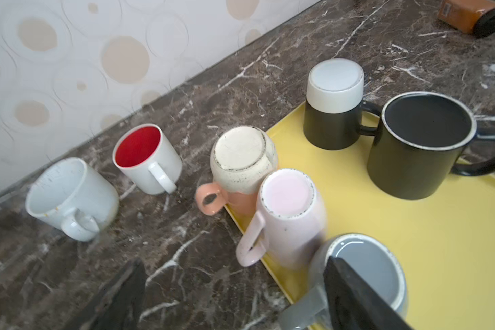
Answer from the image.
1. If the image were displayed upside down on a monitor, which of the grey mug @ (x=359, y=249) or the pink mug @ (x=244, y=155) would a viewer see further up the screen?
the grey mug
2. With y measured upward from the image's bottom edge, is the y of the pink mug @ (x=244, y=155) greater than the y of the grey mug @ (x=359, y=249)?
yes
3. Which side edge, right or left, could the yellow tray @ (x=474, y=241) reach only after the longer sideways trip?
left
4. Panning which way, left or right, would carry the grey mug @ (x=359, y=249) out of view before it ever reaches the centre?
left
5. From the camera's view, which side of the grey mug @ (x=359, y=249) should I push, right or left, to slide it toward the pink mug @ (x=244, y=155)?
right
6. Does the pink mug @ (x=244, y=155) fail to be farther from the lens than the grey mug @ (x=359, y=249)?
no
